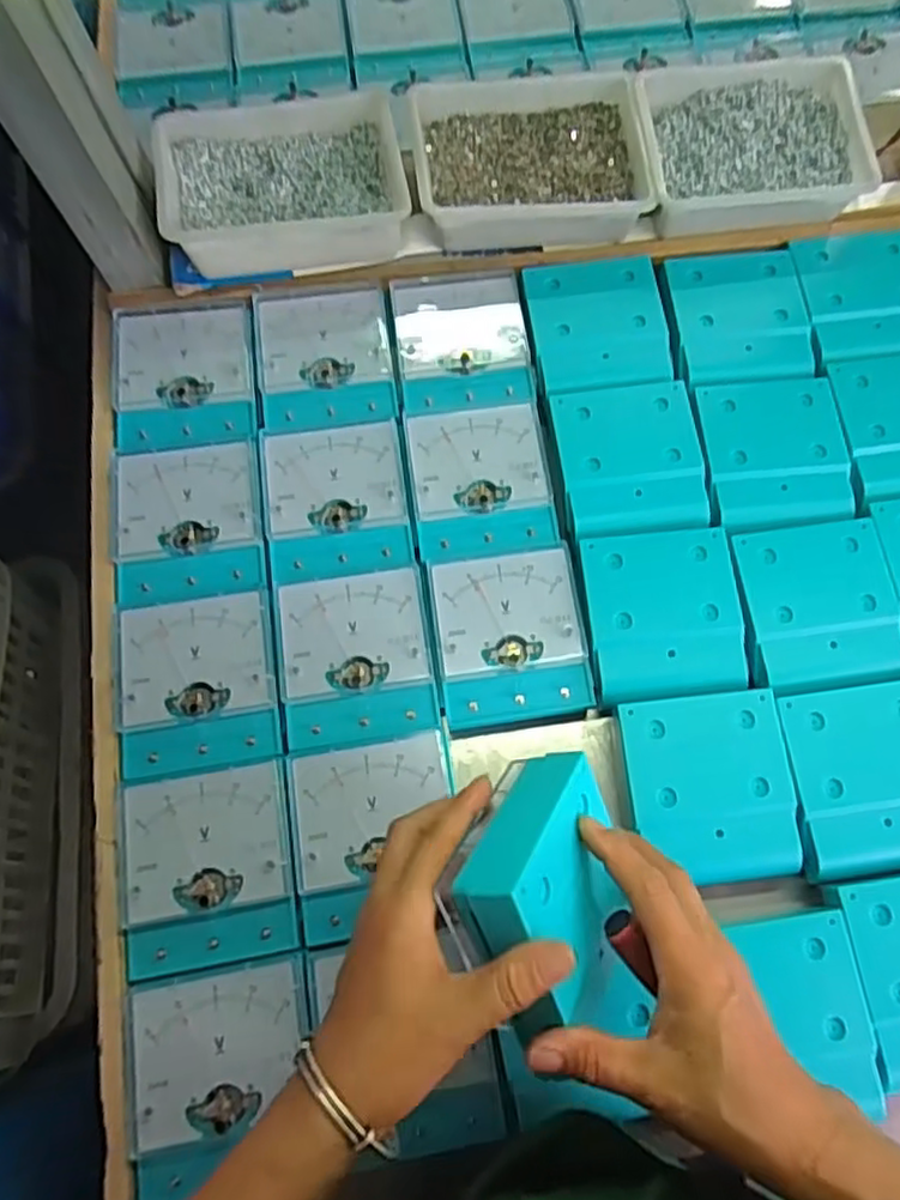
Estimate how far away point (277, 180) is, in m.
0.555
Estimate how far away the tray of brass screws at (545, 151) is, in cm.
59.1
